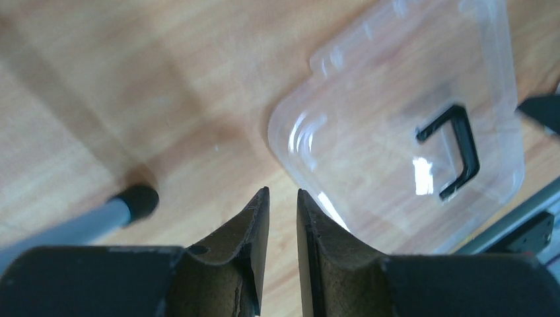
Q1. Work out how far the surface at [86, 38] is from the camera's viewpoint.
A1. 12.6 centimetres

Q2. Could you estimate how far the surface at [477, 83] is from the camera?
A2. 22.5 centimetres

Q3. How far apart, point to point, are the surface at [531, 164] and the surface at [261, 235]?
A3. 34.1 centimetres

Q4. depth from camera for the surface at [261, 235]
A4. 9.8 centimetres

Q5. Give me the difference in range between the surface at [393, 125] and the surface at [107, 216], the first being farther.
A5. 8.7 centimetres

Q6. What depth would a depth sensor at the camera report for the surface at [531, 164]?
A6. 30.2 centimetres

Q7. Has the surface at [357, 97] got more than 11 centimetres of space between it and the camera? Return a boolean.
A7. true

